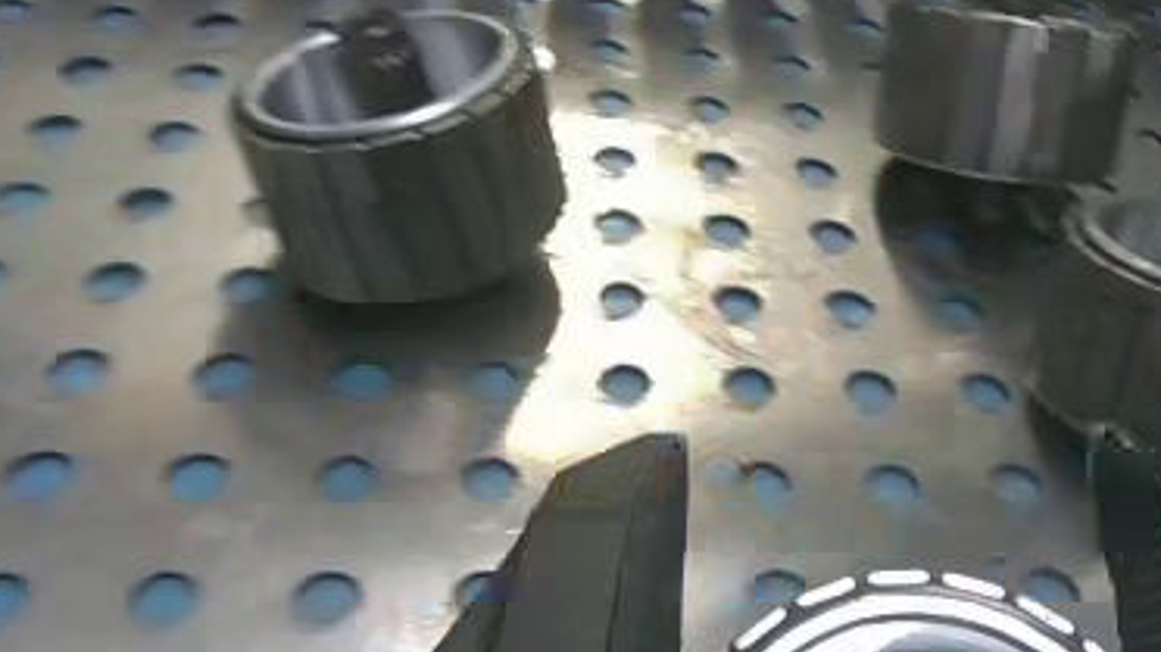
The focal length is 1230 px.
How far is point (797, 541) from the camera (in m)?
0.137
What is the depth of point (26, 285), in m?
0.147
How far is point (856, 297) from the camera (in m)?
0.168
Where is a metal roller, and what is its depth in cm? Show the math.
Pixel: (397, 135)
Opposite edges: (268, 210), (545, 104)
Apparent span = √((545 - 268)² + (210 - 104)²) = 297 px
True span ≈ 3.5 cm
Depth = focal length · true span / apparent span = 1230 · 3.5 / 297 = 14.5 cm
